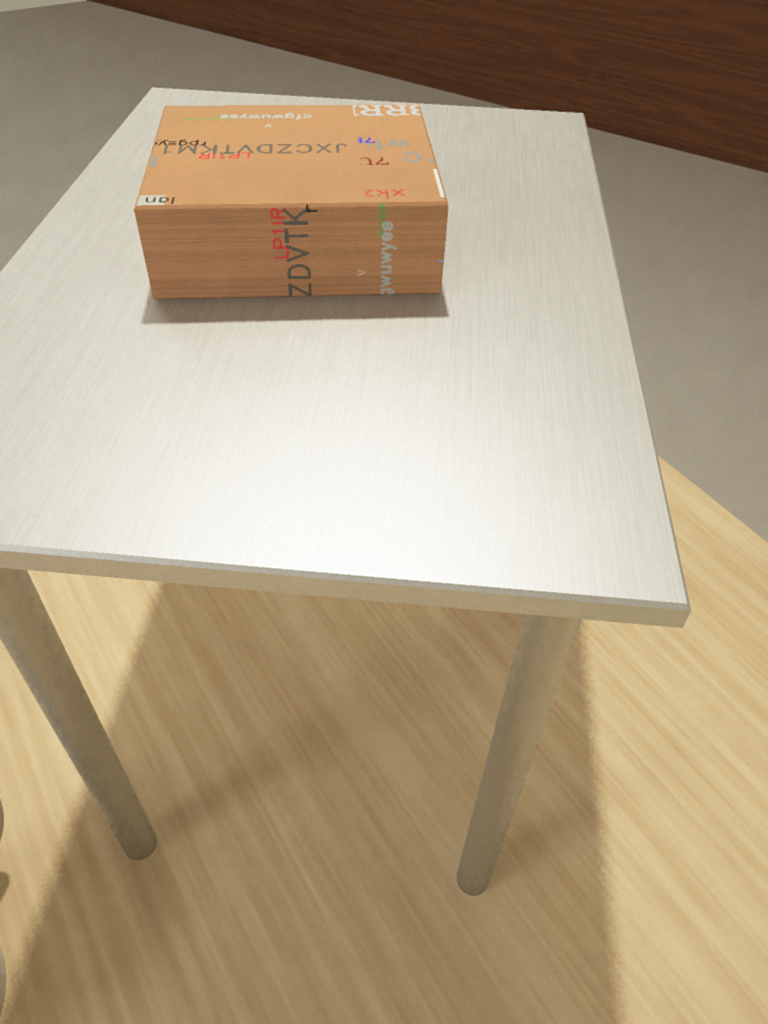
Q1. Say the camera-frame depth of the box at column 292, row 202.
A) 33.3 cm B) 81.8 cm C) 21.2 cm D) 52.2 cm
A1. C

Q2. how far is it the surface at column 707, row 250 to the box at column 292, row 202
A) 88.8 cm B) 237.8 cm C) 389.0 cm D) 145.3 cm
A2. B

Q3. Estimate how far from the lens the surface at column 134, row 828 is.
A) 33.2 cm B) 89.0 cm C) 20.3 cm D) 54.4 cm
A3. A

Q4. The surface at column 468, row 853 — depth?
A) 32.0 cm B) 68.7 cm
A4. A

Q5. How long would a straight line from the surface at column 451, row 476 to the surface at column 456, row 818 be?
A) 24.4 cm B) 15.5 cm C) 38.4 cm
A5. A

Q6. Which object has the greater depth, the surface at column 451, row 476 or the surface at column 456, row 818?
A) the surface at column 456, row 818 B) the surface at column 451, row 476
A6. A

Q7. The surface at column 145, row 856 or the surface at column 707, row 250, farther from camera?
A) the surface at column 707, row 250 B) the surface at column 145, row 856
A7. A

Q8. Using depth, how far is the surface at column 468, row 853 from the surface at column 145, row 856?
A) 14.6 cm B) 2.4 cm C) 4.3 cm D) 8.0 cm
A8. A

